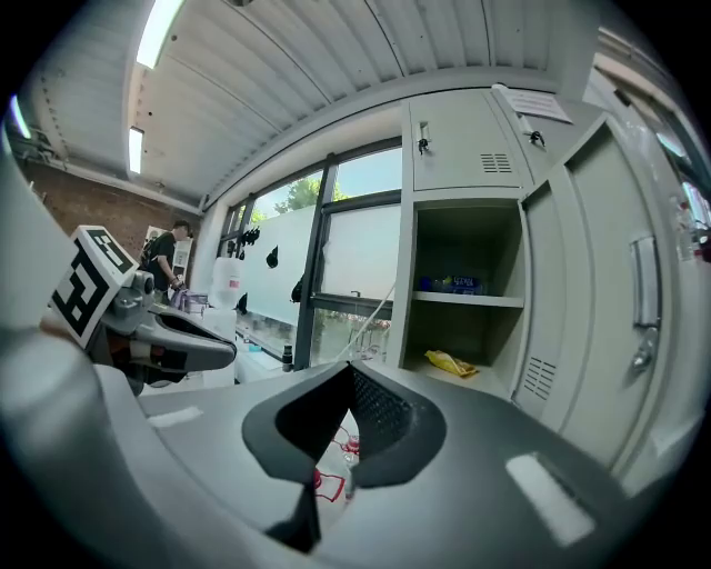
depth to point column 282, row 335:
1.62 m
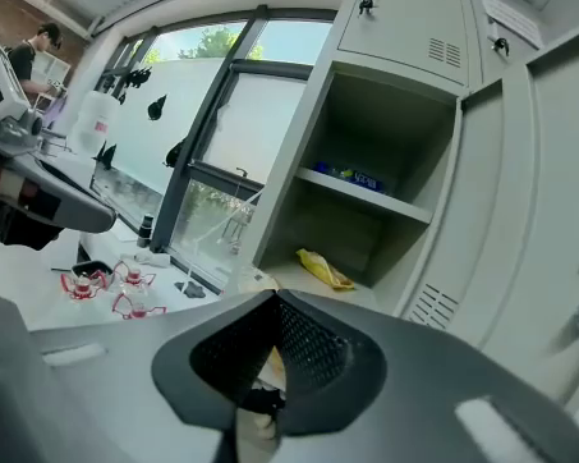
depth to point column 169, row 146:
1.26 m
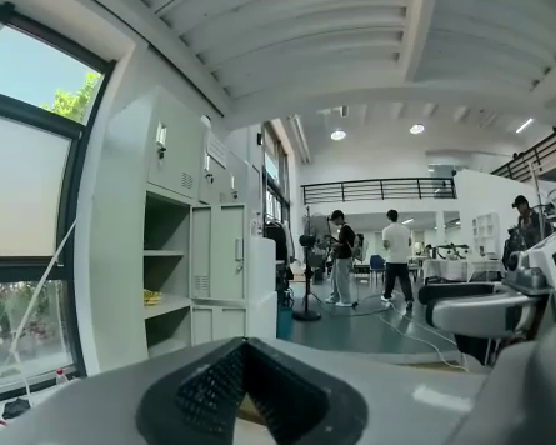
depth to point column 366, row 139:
4.88 m
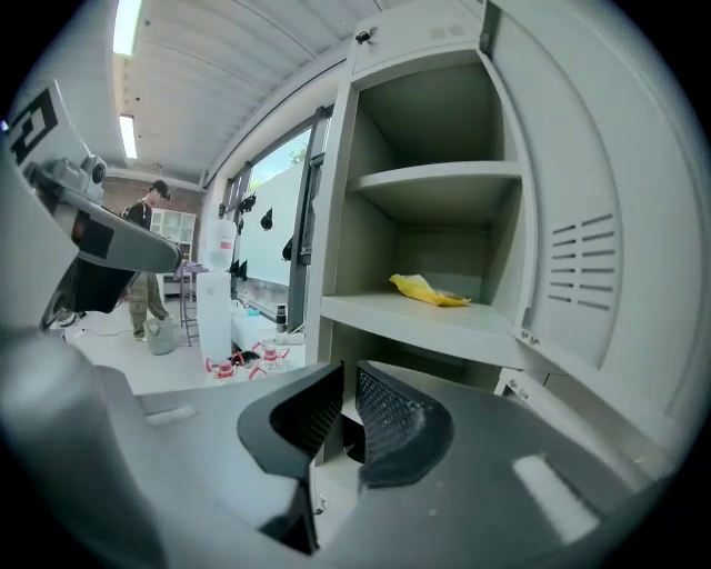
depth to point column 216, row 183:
2.45 m
